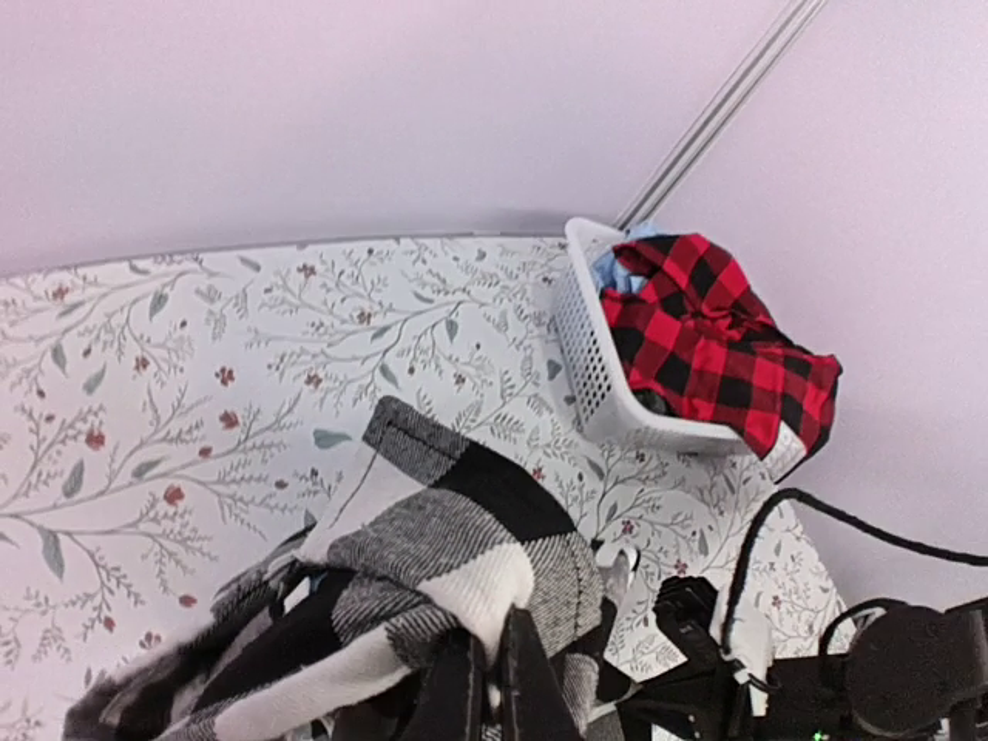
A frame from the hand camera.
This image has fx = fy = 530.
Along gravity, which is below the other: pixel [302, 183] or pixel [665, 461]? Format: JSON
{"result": "pixel [665, 461]"}
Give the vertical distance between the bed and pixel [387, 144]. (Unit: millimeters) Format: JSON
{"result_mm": 112}
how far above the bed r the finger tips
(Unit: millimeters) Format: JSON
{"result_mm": 270}
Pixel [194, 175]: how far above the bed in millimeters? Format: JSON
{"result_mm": 77}
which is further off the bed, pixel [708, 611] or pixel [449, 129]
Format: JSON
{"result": "pixel [708, 611]"}
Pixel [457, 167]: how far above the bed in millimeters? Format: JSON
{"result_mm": 87}
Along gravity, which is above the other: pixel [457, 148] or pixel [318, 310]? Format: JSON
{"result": "pixel [457, 148]"}
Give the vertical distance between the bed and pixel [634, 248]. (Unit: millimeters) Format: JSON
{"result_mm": 125}
